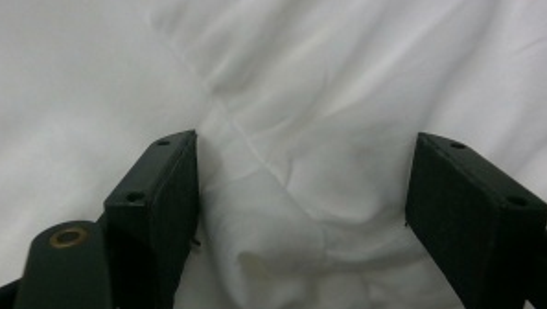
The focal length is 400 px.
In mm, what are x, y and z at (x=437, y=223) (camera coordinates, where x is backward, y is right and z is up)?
(-90, 37, -15)

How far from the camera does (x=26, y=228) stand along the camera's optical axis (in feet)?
0.362

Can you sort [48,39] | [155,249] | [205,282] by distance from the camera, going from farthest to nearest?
1. [48,39]
2. [205,282]
3. [155,249]

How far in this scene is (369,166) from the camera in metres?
0.112

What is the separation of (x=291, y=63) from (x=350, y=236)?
5.6 centimetres

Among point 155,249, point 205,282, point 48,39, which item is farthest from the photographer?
point 48,39

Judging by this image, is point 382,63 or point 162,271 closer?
point 162,271

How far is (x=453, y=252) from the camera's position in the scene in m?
0.083

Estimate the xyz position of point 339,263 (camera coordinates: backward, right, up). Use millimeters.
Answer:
(-98, 16, -27)

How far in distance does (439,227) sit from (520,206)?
2.1cm

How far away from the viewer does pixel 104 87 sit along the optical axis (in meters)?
0.128

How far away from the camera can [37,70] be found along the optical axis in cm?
13.3

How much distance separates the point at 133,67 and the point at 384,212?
9.0cm

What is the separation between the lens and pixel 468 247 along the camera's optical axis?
7.8cm

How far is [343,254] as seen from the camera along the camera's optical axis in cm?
10.0

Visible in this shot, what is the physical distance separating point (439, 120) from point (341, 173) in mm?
37

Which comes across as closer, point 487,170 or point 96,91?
point 487,170

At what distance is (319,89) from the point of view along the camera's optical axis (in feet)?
0.396

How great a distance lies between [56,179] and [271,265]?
69 millimetres

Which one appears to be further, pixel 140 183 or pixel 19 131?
pixel 19 131

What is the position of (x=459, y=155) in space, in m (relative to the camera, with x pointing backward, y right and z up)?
(-0.089, 0.041, 0.000)

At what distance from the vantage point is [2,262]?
10.7 cm

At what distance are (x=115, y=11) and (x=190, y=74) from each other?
40 mm
